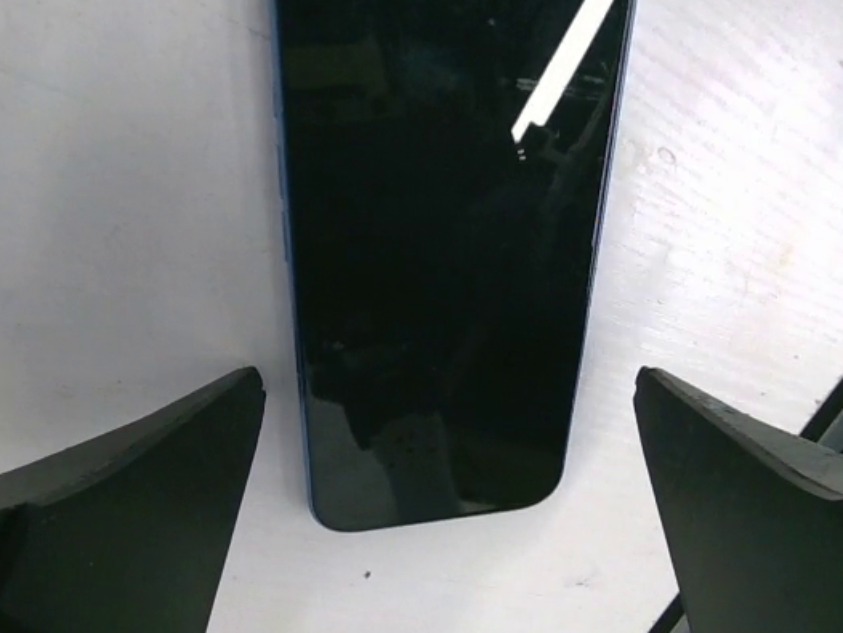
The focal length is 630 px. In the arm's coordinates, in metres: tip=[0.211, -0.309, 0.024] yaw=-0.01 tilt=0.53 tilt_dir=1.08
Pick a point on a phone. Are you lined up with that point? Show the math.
Phone: at (452, 50)
Where the gripper would land: (443, 376)
Gap right in the image ≈ 0.002 m
Gap up in the image ≈ 0.073 m
Image right, in the arm's axes = (cos(yaw), sin(yaw)) = (cos(-0.01), sin(-0.01)) = (1.000, -0.010)
Image up, in the arm's axes = (-sin(yaw), cos(yaw)) = (0.010, 1.000)
Move = gap right × image right + gap up × image up = 0.002 × (1.000, -0.010) + 0.073 × (0.010, 1.000) = (0.003, 0.073) m
Target = tip + move = (0.211, -0.309) + (0.003, 0.073) = (0.214, -0.236) m
Length of the move = √(0.003² + 0.073²) = 0.073 m
Lined up (within 0.02 m)? 0.073 ≥ 0.02, so no
